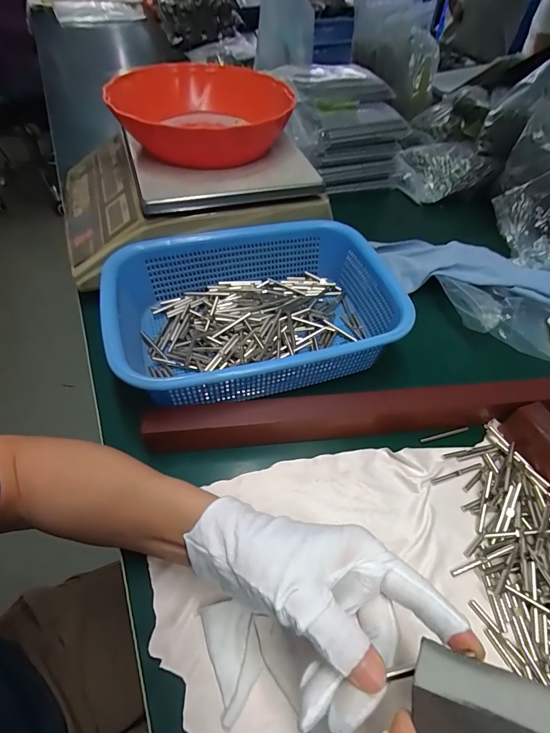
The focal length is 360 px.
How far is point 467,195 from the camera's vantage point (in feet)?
2.037

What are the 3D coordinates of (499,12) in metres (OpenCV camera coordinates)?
(0.627, -0.973, 1.057)

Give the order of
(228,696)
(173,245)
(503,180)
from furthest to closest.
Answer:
1. (503,180)
2. (173,245)
3. (228,696)

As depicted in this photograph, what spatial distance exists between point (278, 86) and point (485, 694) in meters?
0.595

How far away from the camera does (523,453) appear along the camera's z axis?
1.043ft

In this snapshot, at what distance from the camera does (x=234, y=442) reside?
12.65 inches

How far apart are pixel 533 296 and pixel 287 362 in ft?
1.155

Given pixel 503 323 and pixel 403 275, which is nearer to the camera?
pixel 503 323

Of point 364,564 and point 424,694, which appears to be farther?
point 364,564

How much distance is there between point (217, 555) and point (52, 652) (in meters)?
0.334

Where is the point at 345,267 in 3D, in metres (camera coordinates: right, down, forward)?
(0.088, -0.120, 0.450)

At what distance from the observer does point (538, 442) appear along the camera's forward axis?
30.2 cm

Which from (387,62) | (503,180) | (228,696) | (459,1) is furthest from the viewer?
(459,1)

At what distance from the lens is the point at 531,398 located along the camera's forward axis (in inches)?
12.58

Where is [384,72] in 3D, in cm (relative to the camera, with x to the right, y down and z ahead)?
(22.2, -58.1, 76.2)

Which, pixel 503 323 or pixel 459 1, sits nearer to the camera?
pixel 503 323

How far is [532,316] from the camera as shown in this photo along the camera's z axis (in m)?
0.440

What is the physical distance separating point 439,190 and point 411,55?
34.5 cm

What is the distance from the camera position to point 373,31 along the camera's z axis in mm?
737

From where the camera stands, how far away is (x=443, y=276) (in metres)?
0.452

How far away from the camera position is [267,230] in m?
0.427

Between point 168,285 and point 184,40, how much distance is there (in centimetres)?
97.3

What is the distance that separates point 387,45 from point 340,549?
3.017 feet
